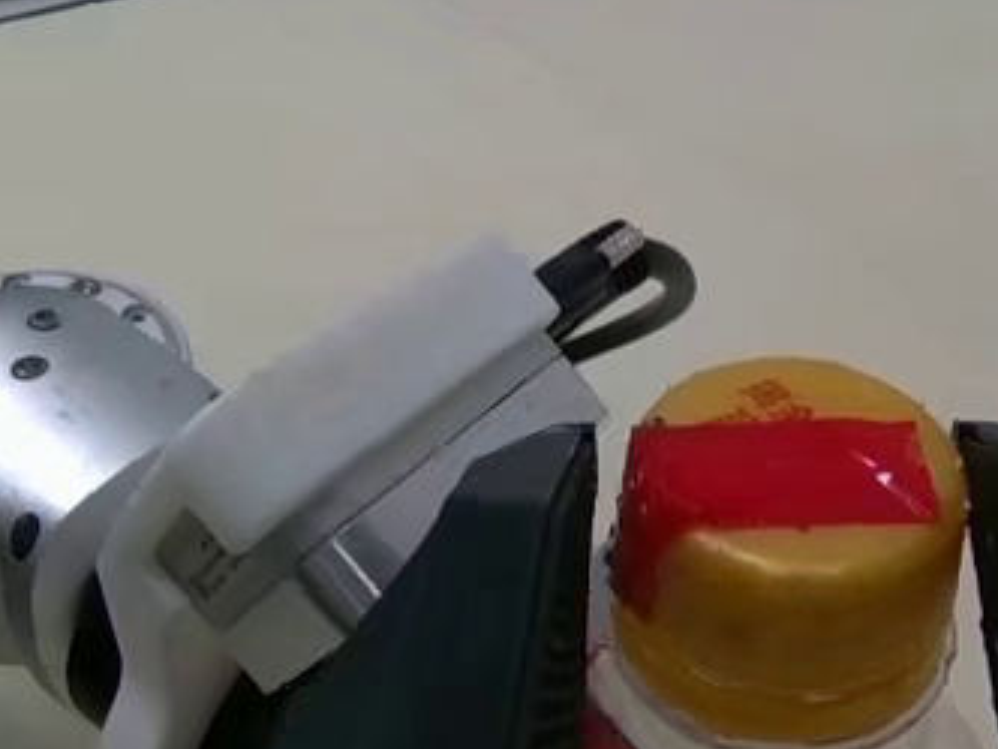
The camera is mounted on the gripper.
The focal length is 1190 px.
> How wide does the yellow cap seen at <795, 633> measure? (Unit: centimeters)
Around 2.5 centimeters, I'd say.
